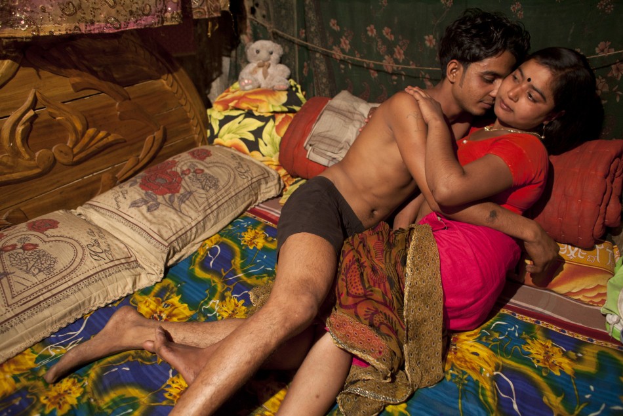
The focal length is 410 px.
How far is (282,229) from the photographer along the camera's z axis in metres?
1.59

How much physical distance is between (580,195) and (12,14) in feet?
8.21

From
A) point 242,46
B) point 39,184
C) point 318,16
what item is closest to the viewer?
point 39,184

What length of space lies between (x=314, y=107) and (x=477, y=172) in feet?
4.16

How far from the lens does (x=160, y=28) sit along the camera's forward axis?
8.00 feet

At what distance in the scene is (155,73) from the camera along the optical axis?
2.41m

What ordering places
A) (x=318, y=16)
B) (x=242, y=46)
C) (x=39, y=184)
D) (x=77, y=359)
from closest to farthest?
1. (x=77, y=359)
2. (x=39, y=184)
3. (x=318, y=16)
4. (x=242, y=46)

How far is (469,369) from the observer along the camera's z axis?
4.79 ft

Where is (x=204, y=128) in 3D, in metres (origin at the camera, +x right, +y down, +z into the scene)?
(-0.72, -0.54, 2.76)

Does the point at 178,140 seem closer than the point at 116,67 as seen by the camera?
No

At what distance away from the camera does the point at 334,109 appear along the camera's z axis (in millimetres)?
2344

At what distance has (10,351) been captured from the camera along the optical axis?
1.55m

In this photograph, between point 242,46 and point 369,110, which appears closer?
point 369,110

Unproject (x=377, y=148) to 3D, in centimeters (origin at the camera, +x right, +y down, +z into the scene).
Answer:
(27, -25, 170)

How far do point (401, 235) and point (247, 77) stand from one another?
5.47 feet

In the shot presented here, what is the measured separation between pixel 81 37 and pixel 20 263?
44.7 inches

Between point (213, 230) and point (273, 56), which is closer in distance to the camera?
point (213, 230)

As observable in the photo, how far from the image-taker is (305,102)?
268cm

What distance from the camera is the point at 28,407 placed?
1397 millimetres

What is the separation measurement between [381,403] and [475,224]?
2.36 ft

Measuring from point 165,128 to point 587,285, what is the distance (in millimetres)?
2372

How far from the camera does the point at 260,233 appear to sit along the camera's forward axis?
84.3 inches

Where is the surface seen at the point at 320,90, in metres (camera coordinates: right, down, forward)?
(0.06, -0.77, 2.70)
